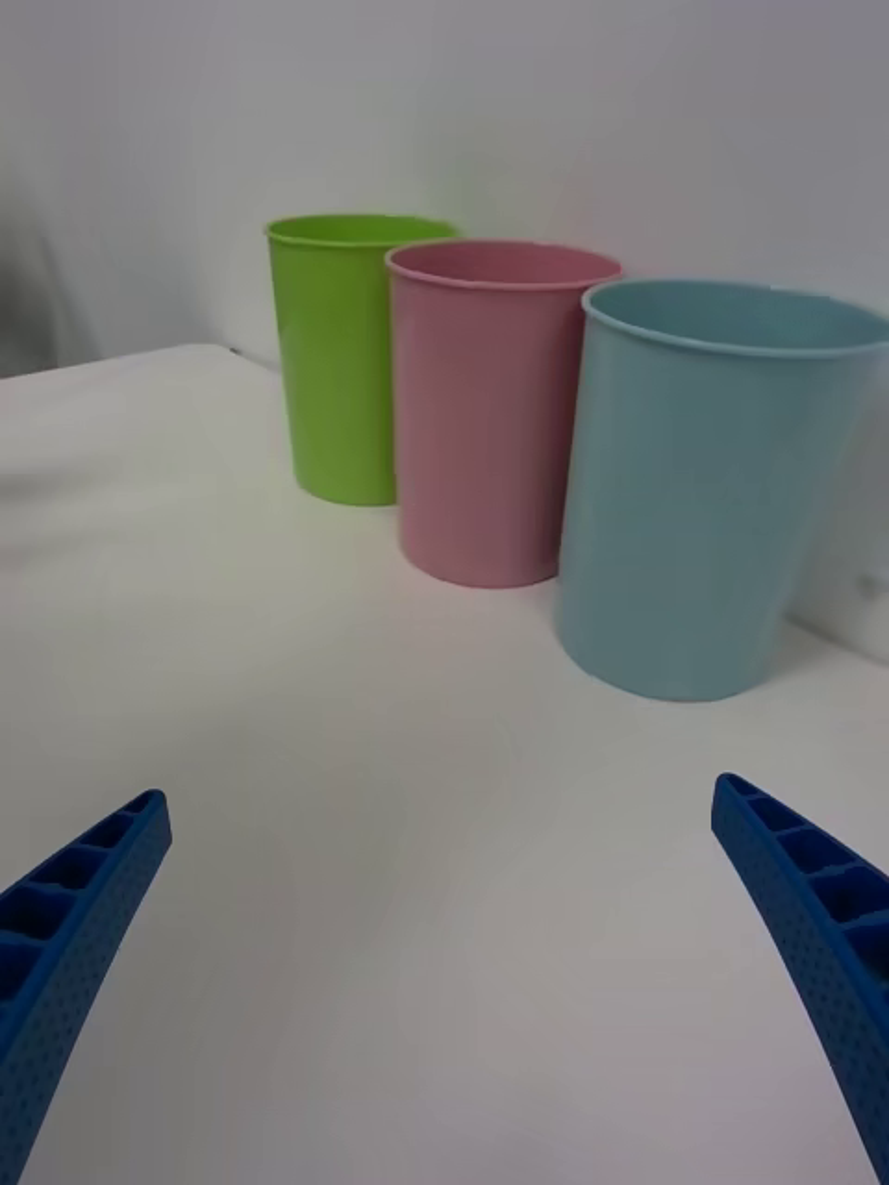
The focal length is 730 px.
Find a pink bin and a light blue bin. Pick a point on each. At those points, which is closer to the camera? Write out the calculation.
Pink bin: pixel (486, 363), depth ≈ 45.3 cm
Light blue bin: pixel (702, 454), depth ≈ 36.5 cm
Compare the depths: 36.5 < 45.3
Closer to the camera: light blue bin
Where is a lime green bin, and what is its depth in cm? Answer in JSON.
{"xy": [332, 289], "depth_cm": 55.2}
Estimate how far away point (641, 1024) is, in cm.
29.5
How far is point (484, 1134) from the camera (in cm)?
26.2
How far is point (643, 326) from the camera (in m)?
0.463
